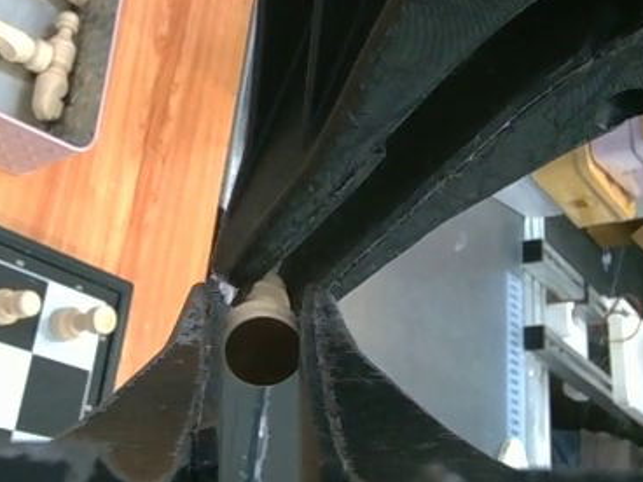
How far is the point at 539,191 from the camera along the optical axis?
879 mm

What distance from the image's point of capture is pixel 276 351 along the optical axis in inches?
5.11

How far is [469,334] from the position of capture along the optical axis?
780 mm

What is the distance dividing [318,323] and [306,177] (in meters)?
0.029

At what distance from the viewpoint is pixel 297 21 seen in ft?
0.514

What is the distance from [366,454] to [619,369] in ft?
3.624

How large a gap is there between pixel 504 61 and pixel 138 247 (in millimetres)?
342

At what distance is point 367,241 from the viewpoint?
0.472ft

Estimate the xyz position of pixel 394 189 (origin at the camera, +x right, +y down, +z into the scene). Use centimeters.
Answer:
(1.3, -1.0, 14.1)

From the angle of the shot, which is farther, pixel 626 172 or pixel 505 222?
pixel 505 222

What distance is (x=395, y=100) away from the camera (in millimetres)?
122

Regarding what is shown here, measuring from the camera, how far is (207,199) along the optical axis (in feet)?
1.616

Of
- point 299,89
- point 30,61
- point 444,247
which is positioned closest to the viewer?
point 299,89

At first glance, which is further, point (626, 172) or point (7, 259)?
point (626, 172)

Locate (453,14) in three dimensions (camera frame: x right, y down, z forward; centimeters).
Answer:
(1.9, -3.3, 11.1)

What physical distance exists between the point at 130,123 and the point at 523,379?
1.955 ft

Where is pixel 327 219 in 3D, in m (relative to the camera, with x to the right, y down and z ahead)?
(0.001, -0.004, 0.151)

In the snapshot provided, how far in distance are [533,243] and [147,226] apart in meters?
0.619

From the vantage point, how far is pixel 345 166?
13.2 centimetres

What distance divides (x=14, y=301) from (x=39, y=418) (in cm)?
5.9

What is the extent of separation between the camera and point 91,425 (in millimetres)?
80

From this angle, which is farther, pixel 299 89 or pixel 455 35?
pixel 299 89

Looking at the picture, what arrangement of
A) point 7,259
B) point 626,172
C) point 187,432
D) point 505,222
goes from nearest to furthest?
point 187,432 → point 7,259 → point 626,172 → point 505,222
